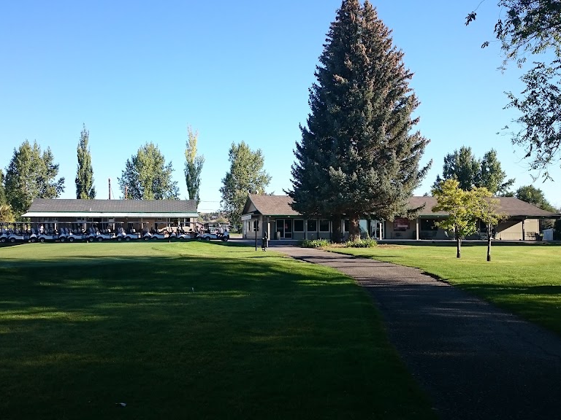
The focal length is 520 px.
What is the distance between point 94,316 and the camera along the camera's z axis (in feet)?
35.3

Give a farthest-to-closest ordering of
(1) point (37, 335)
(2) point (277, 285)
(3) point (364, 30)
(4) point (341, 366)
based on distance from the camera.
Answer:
1. (3) point (364, 30)
2. (2) point (277, 285)
3. (1) point (37, 335)
4. (4) point (341, 366)

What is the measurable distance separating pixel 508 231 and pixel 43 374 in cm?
6371

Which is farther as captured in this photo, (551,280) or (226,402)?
(551,280)

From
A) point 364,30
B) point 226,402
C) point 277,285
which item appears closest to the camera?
point 226,402

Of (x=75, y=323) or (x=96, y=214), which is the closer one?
(x=75, y=323)

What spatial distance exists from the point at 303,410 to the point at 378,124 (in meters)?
37.4

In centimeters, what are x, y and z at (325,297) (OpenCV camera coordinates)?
(116, 227, 1369)

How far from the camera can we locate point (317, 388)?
613 cm

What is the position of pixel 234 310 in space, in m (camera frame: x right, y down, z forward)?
(-1.02, 2.23, 11.56)

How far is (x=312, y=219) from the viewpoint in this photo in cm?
5499

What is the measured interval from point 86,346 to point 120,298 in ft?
18.1

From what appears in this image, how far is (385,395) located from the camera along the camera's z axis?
5917mm

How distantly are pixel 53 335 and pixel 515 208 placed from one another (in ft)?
209

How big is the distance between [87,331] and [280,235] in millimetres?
49401

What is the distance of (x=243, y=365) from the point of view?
7080mm

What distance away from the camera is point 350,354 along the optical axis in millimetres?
7727

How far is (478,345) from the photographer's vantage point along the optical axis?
8.67 meters

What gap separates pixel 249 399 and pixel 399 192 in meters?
36.5

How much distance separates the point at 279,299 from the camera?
13437mm

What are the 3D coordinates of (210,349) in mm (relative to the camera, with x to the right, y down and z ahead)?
(-1069, 2138, 7929)

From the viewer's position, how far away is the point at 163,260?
847 inches

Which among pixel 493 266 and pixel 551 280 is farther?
pixel 493 266
